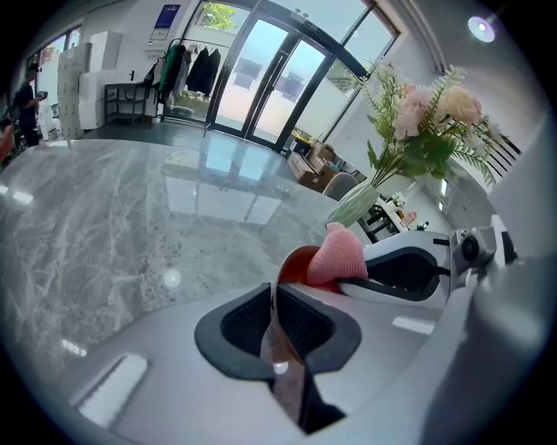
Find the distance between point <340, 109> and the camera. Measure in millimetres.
Point <340, 109> sits about 2248 mm away.
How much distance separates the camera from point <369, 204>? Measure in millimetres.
Roughly 203 mm.
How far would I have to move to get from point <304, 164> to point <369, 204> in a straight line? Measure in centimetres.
My estimate is 240.6 cm.
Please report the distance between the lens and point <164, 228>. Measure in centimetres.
Depth: 13.0 cm.
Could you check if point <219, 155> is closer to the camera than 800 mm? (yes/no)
no
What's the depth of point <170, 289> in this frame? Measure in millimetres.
About 94 mm from the camera.
